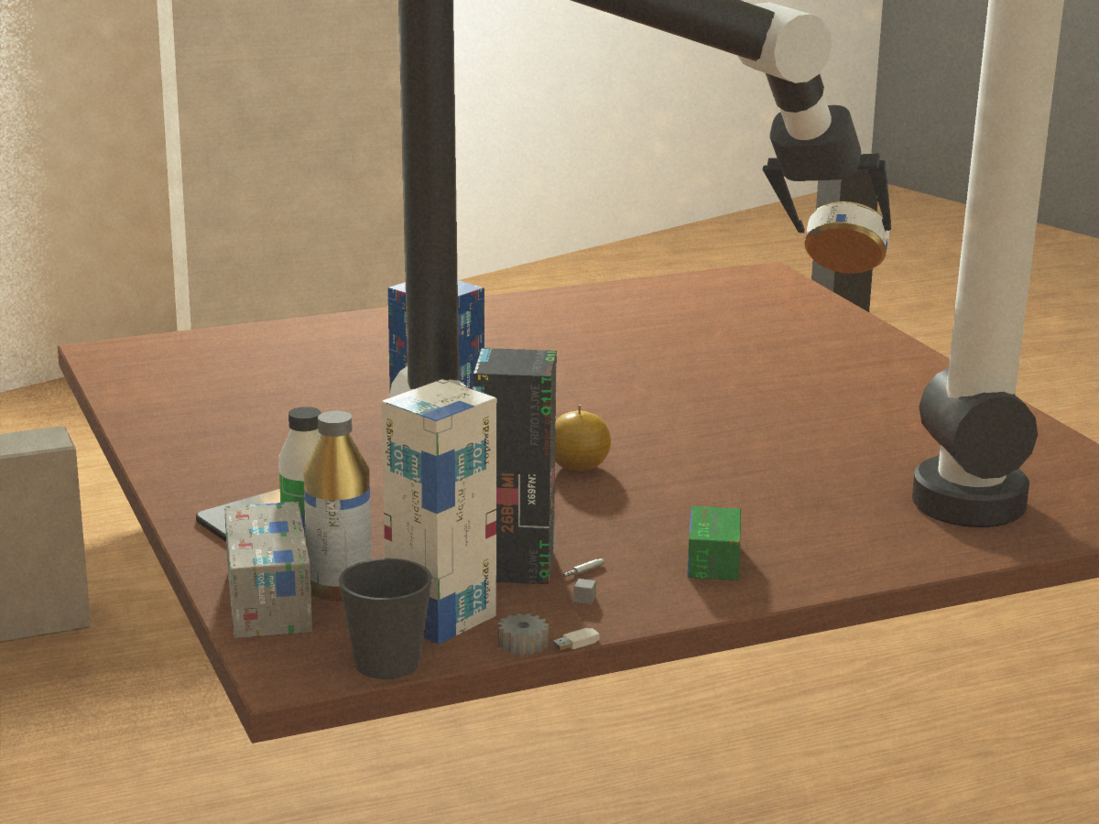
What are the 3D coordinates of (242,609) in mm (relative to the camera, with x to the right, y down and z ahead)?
(-268, 172, 1682)

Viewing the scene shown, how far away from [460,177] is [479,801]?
2.379 meters

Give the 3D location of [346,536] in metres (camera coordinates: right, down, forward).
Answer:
(-0.183, 0.112, 1.738)

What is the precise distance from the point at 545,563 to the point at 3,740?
132.1cm

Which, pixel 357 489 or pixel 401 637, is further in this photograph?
pixel 357 489

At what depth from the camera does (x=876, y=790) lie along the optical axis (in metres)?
2.700

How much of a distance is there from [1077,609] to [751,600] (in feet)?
5.297

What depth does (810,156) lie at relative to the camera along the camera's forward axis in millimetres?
1877

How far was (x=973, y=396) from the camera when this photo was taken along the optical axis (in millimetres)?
1896

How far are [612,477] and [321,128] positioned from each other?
1.405m

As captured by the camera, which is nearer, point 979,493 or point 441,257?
point 441,257

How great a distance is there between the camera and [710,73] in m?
5.242

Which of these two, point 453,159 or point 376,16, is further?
point 376,16

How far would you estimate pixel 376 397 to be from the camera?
2237 mm

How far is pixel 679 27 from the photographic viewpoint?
5.715 feet

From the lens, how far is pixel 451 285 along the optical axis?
1.787m

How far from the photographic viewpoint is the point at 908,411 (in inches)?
87.29
